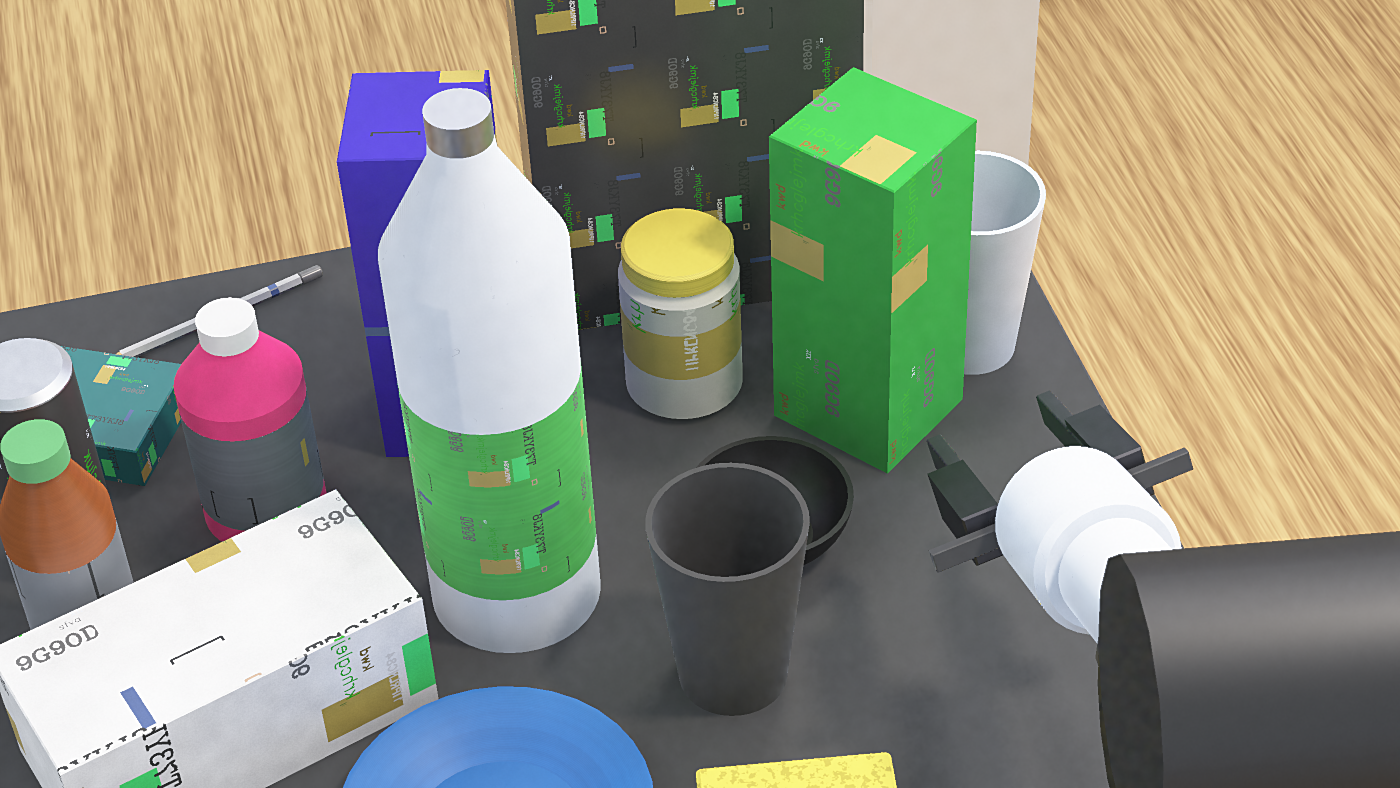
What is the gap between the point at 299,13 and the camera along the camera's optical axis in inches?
118.10

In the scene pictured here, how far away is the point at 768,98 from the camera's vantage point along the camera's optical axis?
1.37 m

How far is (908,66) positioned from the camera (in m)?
2.47

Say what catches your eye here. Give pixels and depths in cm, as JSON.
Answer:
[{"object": "pencil", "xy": [252, 298], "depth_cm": 148.2}]

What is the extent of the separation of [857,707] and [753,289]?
30.8 cm

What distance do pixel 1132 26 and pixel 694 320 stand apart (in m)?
1.70

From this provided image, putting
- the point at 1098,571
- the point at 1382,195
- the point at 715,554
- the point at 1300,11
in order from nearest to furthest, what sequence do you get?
the point at 1098,571
the point at 715,554
the point at 1382,195
the point at 1300,11

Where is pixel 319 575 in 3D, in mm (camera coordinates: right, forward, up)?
(-184, 1223, -88)

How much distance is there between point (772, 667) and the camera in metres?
1.23

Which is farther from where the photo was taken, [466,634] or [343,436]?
[343,436]

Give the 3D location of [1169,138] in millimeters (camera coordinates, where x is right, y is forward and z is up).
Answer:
(514, 2768, 280)

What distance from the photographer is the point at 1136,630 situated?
0.68 meters

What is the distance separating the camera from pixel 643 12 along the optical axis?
1.32 metres

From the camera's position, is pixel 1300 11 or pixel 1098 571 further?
pixel 1300 11

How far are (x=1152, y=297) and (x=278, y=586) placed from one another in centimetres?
152.5

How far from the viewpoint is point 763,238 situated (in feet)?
4.72

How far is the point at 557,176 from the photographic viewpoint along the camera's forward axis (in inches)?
54.43

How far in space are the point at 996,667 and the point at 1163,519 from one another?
0.718ft
